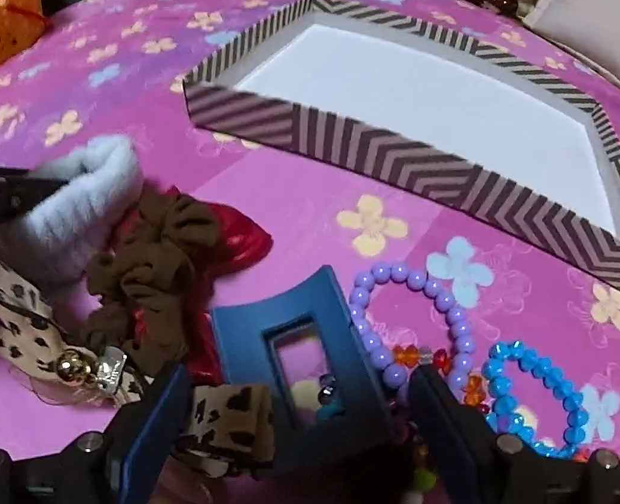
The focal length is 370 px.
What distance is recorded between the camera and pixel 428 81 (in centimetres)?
29.3

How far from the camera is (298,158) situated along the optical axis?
0.221 meters

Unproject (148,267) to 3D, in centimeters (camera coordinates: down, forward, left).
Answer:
(0.6, 12.9, 6.1)

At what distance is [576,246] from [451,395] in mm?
156

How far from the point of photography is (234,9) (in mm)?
394

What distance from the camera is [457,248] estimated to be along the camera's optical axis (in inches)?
7.47

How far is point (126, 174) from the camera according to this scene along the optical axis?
0.517 ft

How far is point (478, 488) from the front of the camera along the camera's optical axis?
5.9cm

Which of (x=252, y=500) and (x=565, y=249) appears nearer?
(x=252, y=500)

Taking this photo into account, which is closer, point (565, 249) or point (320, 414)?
point (320, 414)

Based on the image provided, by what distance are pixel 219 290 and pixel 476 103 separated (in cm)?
26.8

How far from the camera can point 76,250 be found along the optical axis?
14.9 cm

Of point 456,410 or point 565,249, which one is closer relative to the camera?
point 456,410

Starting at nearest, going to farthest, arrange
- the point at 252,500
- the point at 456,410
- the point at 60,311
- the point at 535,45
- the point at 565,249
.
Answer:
the point at 456,410
the point at 252,500
the point at 60,311
the point at 565,249
the point at 535,45

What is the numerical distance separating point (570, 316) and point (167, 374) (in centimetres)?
20.5

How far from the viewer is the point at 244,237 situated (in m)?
0.172

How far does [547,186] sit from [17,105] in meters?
0.493

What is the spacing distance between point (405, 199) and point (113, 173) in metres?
0.158

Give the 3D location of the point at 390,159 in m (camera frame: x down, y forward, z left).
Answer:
(-0.051, 0.194, -0.044)

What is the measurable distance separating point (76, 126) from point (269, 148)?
16.6 cm

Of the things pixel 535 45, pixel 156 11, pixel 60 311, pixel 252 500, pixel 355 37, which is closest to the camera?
pixel 252 500

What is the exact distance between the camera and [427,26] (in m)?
0.308

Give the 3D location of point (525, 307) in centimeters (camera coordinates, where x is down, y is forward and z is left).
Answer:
(2.8, 17.1, -11.7)
